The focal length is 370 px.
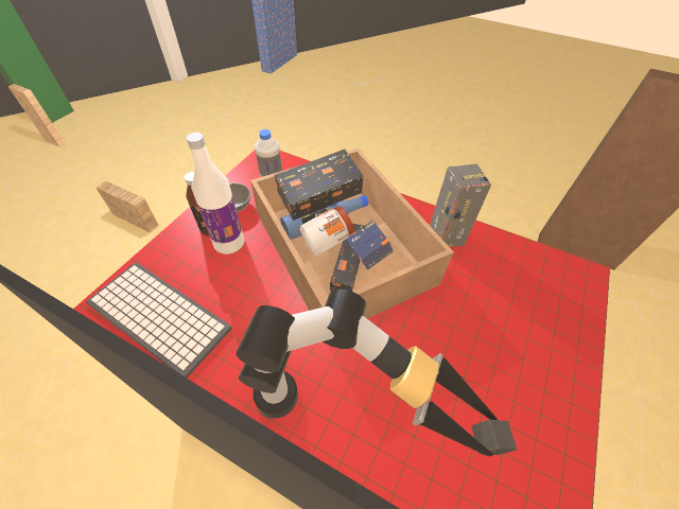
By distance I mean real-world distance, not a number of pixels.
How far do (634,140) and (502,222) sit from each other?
783mm

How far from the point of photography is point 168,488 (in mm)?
1333

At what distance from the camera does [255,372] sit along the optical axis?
0.523 metres

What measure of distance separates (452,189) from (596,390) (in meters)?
0.485

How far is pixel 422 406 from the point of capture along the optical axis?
0.506 meters

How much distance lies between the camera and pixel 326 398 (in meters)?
0.684

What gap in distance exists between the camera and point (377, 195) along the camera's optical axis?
0.951m

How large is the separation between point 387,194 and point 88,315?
2.363 ft

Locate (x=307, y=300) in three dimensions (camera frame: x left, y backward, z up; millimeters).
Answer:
(69, -779, -98)

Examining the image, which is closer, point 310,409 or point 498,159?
point 310,409

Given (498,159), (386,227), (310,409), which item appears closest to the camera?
(310,409)

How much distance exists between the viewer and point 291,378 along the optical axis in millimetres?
671

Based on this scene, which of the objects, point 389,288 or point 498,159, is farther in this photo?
point 498,159

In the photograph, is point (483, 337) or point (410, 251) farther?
point (410, 251)

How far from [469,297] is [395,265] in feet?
0.599

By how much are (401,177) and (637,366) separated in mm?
1603

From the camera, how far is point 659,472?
4.599ft

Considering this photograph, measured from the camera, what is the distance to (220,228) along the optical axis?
821 millimetres

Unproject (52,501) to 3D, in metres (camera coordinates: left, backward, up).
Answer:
(1.022, -1.301, -0.878)

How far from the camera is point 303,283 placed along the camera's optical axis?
744 mm

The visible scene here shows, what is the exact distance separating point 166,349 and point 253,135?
7.541 ft

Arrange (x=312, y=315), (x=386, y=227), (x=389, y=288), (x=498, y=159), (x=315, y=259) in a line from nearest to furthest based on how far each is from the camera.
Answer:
(x=312, y=315) < (x=389, y=288) < (x=315, y=259) < (x=386, y=227) < (x=498, y=159)

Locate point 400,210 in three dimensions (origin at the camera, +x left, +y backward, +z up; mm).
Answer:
(-145, -870, 105)
